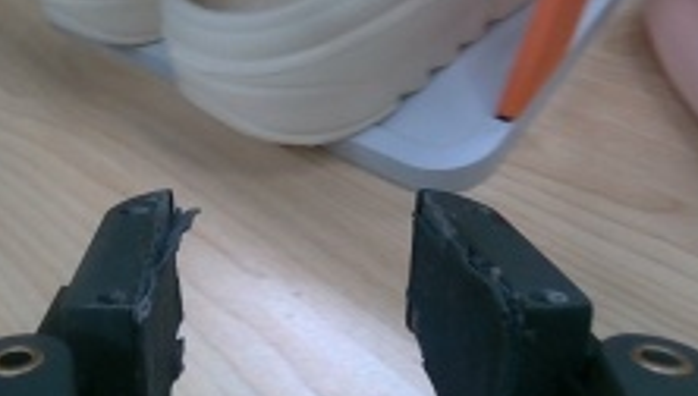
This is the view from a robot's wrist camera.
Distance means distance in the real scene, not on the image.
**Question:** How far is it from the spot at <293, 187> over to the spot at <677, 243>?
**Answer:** approx 4.7 in

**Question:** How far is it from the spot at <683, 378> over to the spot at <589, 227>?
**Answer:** approx 6.1 in

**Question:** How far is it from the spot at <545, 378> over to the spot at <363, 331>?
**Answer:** approx 5.2 in

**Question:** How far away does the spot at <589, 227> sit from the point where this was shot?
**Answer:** 8.7 in.

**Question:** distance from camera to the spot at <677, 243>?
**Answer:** Somewhere near 8.5 in.

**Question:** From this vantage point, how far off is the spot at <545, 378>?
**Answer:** I'd estimate 3.1 in.

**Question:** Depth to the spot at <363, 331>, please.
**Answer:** Looks like 8.2 in.

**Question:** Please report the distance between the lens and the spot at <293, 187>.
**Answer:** The camera is 9.6 in from the spot at <293, 187>.

